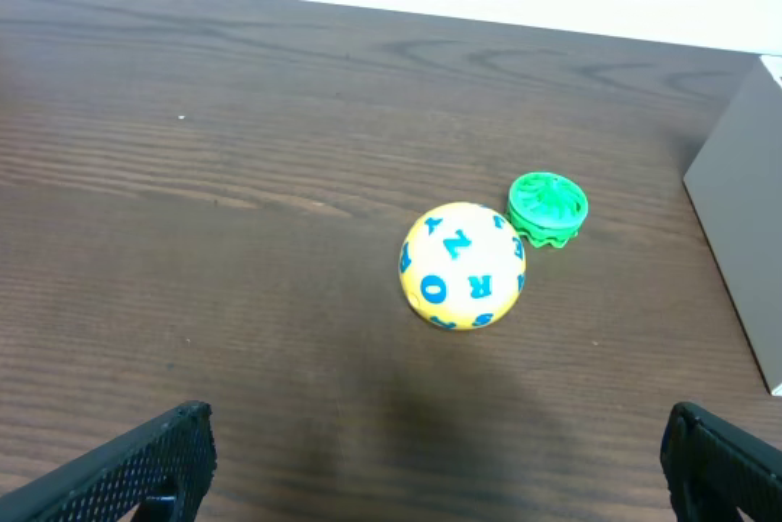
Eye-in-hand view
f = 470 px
The separation between the fingertips and the round green spoked toy @ <549, 205> measures 23.3 centimetres.
The lateral shift required before the jaws line up with the yellow ball is 1.5 centimetres to the right.
Measured from the camera, the yellow ball is 21.7 centimetres away.
